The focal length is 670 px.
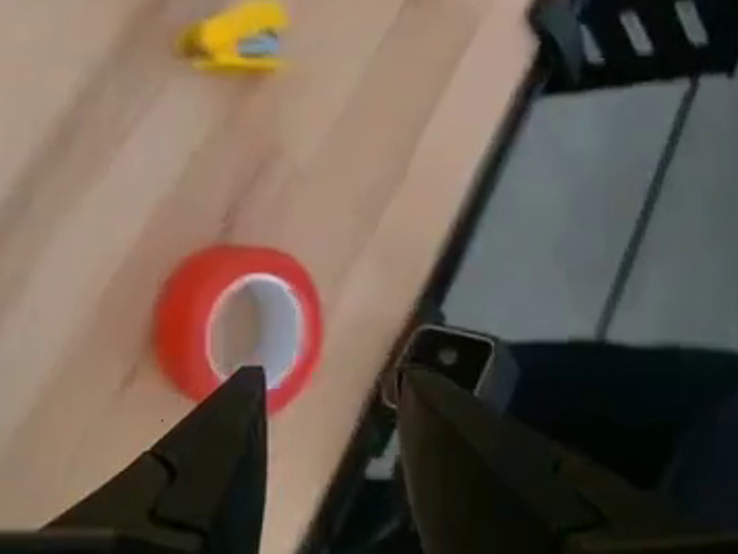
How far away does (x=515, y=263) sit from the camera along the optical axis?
6.304 feet

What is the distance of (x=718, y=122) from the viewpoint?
2795mm

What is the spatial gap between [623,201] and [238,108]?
225.5 cm

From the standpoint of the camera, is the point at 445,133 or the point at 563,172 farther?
the point at 563,172

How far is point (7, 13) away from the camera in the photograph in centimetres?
18.8

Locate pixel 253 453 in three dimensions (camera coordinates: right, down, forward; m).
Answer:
(-0.014, 0.021, 0.079)

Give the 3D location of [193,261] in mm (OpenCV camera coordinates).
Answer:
(-63, -6, 235)

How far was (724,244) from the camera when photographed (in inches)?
115.91

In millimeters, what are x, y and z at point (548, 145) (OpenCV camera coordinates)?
(500, -373, 1990)

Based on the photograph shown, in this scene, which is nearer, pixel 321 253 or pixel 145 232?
pixel 145 232

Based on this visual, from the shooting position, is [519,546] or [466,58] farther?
[466,58]

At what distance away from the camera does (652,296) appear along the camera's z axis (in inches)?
99.06

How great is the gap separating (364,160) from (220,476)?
0.805ft

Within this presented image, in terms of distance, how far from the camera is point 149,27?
222 mm

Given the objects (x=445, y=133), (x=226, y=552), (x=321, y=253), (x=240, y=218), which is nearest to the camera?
(x=226, y=552)

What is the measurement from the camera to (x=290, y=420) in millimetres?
282

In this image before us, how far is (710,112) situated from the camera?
107.88 inches

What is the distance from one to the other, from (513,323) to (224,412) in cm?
190.4

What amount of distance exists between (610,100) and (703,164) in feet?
2.402

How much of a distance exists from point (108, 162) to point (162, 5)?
0.059 meters

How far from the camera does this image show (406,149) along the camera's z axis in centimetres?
32.0

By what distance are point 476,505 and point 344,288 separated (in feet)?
0.727

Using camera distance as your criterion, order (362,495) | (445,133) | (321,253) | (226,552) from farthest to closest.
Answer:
(445,133) → (362,495) → (321,253) → (226,552)
